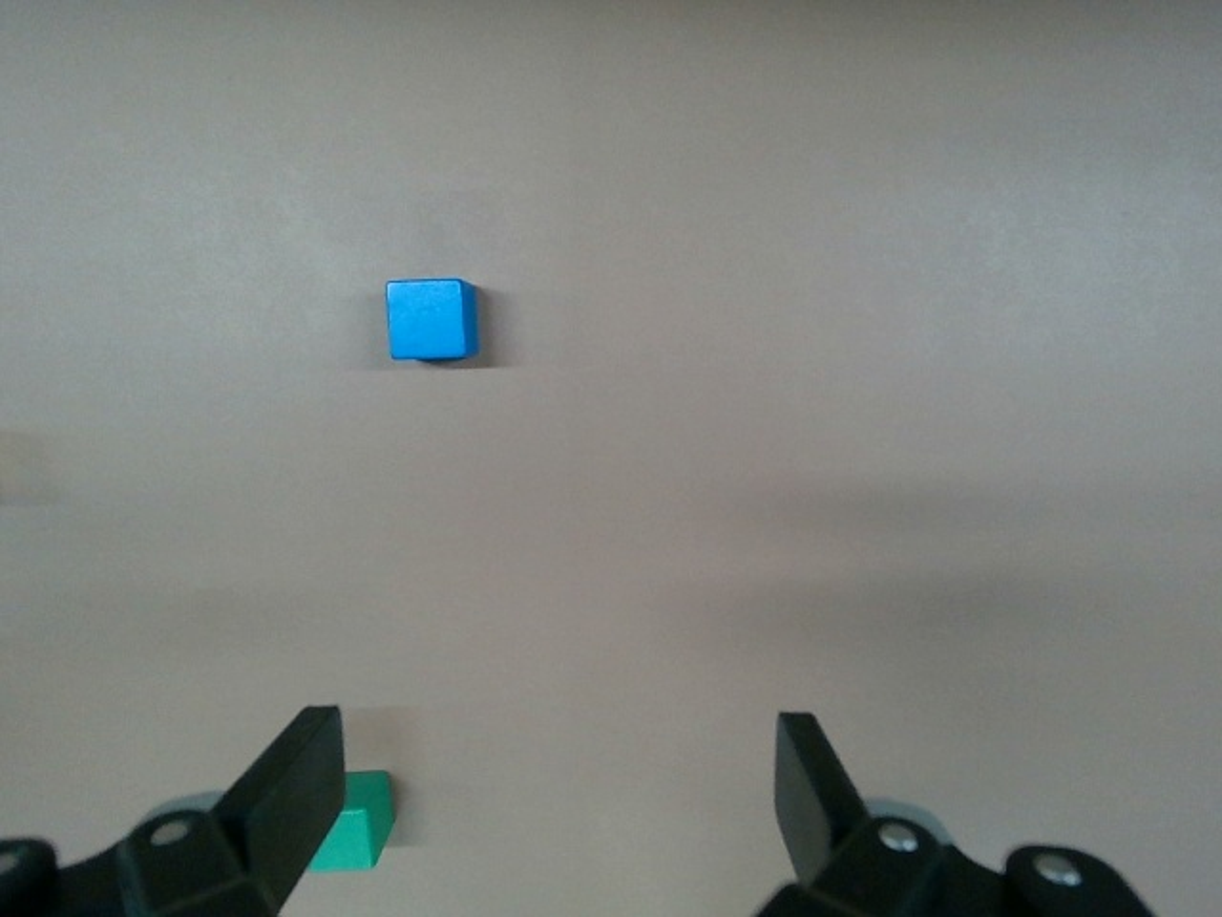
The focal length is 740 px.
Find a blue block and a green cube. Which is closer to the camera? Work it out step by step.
Blue block: pixel (430, 314), depth ~ 45.9 cm
Green cube: pixel (358, 835), depth ~ 51.9 cm
Depths: 45.9 < 51.9
Closer to the camera: blue block
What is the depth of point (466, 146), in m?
0.50
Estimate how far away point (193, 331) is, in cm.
51.4
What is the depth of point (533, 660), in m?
0.56
